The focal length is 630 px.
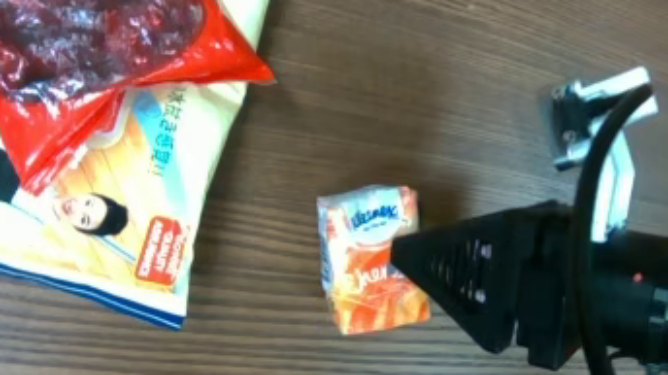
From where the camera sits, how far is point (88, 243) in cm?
27.1

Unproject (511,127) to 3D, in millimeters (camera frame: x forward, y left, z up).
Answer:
(376, -108, 37)

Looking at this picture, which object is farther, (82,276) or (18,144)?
(82,276)

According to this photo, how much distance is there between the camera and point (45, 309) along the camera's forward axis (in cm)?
31.1

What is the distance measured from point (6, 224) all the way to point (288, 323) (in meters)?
0.142

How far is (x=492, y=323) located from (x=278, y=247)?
123 mm

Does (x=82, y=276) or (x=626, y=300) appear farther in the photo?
(x=82, y=276)

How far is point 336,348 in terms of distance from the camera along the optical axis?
0.356 metres

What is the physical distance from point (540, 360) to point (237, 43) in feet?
0.603

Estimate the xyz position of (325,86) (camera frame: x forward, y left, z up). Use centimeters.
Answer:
(34.0, 0.3, 5.2)

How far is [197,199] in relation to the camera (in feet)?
0.936

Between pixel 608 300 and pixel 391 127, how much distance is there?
155 millimetres

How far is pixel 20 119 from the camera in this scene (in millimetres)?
249

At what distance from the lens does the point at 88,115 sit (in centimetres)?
25.4

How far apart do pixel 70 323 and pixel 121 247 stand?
0.220 ft

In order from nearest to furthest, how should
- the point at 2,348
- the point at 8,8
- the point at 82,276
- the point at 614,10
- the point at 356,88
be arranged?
the point at 8,8 < the point at 82,276 < the point at 2,348 < the point at 356,88 < the point at 614,10

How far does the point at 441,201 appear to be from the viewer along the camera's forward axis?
36.7 cm

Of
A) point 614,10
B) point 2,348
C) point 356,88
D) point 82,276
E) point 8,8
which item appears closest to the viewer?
point 8,8

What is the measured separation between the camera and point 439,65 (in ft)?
1.175

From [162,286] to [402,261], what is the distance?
0.114 m

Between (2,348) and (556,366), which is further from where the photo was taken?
(2,348)

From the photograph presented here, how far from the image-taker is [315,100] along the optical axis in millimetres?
339

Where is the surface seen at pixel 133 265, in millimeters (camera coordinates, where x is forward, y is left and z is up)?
(277, 82, -33)
